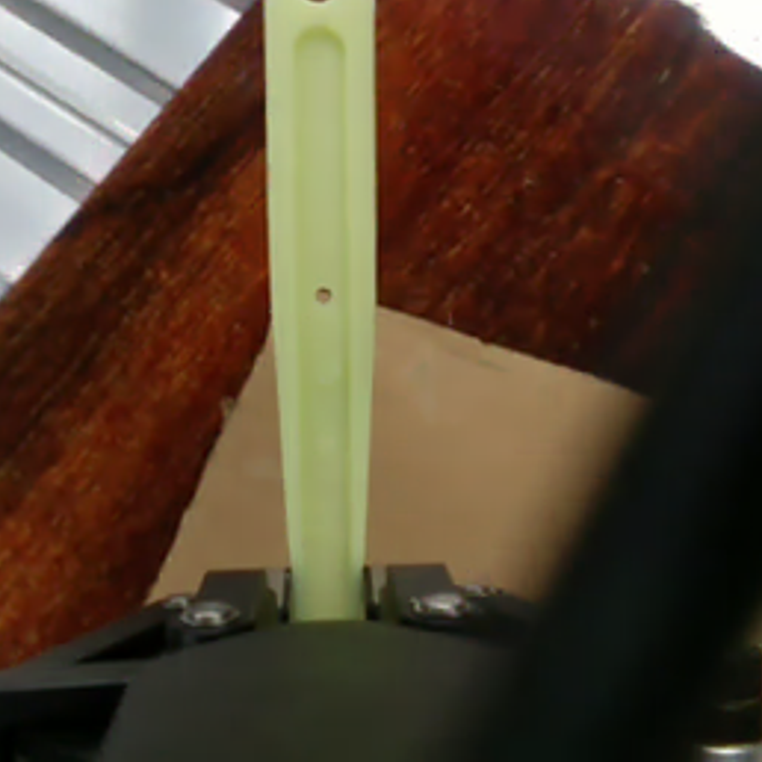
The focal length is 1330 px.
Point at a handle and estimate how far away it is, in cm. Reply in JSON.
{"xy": [323, 261], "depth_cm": 16.5}
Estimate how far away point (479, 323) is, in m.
0.365
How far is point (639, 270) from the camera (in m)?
0.363
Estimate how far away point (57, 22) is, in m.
0.432
